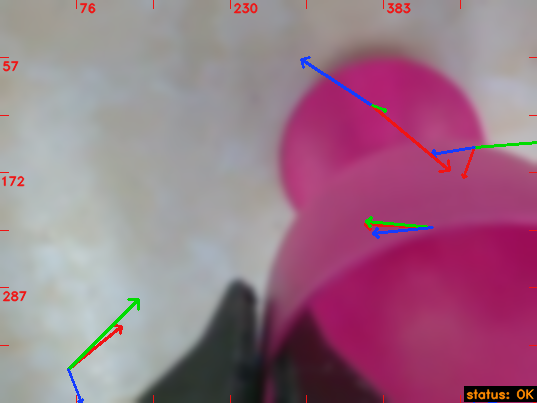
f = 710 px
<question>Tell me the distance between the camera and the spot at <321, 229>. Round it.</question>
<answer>Approximately 12 cm.</answer>
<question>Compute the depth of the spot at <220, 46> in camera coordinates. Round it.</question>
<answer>Approximately 26 cm.</answer>
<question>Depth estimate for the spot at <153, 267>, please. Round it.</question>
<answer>Approximately 29 cm.</answer>
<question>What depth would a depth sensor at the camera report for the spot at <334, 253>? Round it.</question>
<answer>Approximately 11 cm.</answer>
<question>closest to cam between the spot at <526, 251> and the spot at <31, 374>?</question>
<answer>The spot at <526, 251>.</answer>
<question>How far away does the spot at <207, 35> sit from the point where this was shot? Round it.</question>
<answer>Approximately 26 cm.</answer>
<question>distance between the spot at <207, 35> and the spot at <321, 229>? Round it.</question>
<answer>Approximately 16 cm.</answer>
